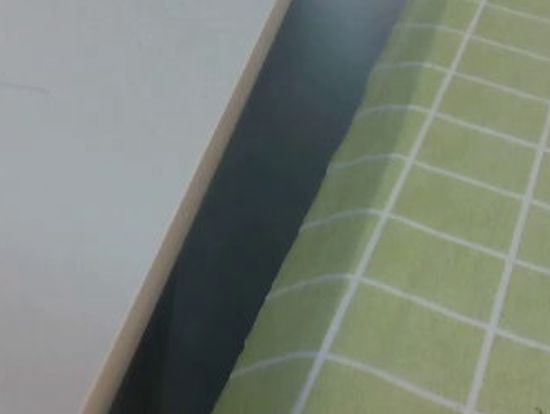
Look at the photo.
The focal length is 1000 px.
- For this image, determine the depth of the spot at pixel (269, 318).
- Depth: 0.342 meters.
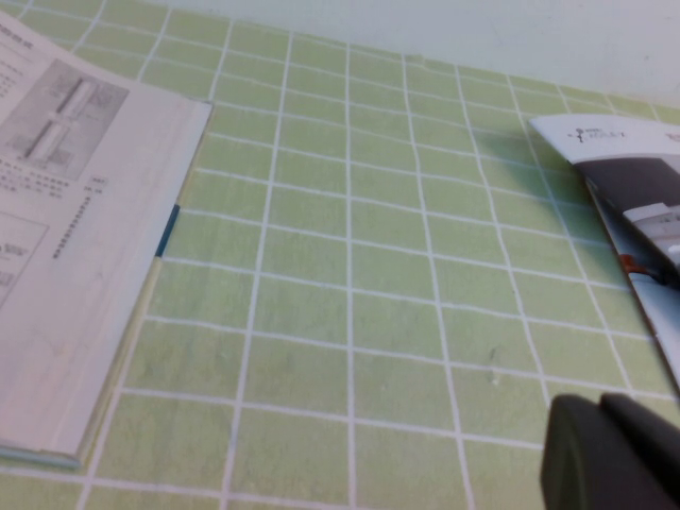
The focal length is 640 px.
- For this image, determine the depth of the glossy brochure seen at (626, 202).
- Depth: 0.439 meters.
